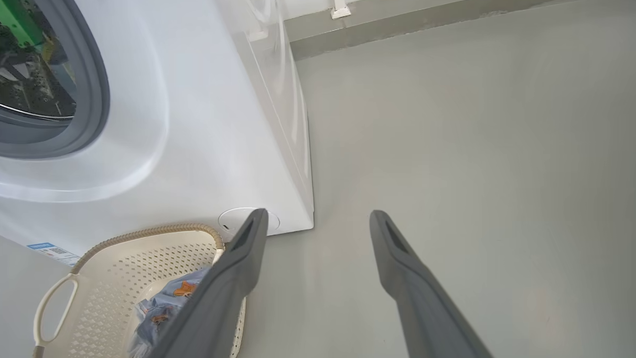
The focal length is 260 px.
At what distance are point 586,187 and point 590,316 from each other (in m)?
0.22

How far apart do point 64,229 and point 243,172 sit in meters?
0.37

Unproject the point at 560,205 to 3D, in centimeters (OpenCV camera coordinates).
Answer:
(39.9, 4.4, 41.9)

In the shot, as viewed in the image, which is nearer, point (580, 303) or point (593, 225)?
point (580, 303)

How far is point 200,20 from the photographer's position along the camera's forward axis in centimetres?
19.7

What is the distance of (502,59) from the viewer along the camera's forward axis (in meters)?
0.69

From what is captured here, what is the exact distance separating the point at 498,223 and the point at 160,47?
516mm

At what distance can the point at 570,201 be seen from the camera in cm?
41.9

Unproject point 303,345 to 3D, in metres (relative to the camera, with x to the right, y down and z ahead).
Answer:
(-0.021, 0.245, 0.379)

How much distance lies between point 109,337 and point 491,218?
67.1 cm

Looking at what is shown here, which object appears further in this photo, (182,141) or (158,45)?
(182,141)

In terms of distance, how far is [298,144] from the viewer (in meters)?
0.43

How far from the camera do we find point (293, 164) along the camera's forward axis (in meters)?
0.37

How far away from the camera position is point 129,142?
0.31 m

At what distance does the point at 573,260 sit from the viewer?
14.43 inches

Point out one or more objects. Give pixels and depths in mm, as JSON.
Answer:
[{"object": "basket", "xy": [106, 264], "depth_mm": 427}]

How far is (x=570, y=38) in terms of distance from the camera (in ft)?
2.26

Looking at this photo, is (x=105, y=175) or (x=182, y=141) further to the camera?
(x=105, y=175)
